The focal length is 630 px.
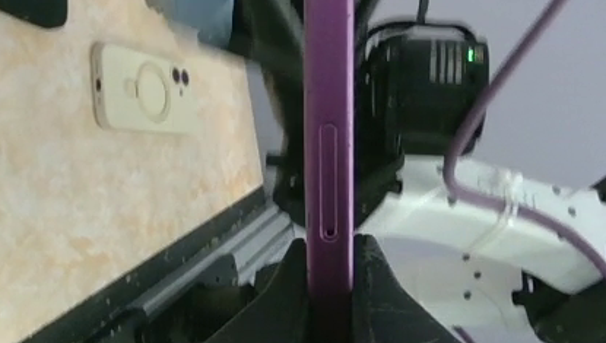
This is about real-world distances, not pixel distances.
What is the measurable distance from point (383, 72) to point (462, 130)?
0.176 feet

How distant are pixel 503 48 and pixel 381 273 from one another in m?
0.75

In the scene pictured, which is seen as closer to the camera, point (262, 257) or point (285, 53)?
point (285, 53)

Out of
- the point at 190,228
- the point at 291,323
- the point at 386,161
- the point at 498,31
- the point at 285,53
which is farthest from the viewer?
the point at 498,31

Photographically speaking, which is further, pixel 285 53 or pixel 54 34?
pixel 54 34

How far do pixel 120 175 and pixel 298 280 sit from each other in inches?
19.35

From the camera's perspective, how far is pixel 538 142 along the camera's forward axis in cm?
81.2

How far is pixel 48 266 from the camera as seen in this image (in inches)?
19.10

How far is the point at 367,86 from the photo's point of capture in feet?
1.14

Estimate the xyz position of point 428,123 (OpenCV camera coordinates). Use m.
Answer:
(0.068, -0.026, 0.340)

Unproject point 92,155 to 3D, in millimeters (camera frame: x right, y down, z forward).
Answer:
(-177, -14, 543)

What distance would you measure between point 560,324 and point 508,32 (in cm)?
44.4

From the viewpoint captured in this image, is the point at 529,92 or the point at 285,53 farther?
the point at 529,92

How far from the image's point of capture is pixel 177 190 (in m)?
0.67

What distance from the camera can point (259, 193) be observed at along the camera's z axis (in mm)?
867

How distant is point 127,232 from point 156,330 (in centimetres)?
9.6

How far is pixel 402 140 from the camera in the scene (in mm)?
356

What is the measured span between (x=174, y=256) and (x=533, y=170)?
47.5cm

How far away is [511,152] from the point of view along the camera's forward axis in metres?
0.82

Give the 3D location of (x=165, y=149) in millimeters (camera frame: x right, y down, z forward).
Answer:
(-139, -23, 653)

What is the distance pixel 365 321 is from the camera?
3.58 inches

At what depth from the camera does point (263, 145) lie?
89.1cm

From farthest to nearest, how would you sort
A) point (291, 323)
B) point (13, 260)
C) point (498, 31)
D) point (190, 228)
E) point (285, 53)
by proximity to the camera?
point (498, 31)
point (190, 228)
point (13, 260)
point (285, 53)
point (291, 323)
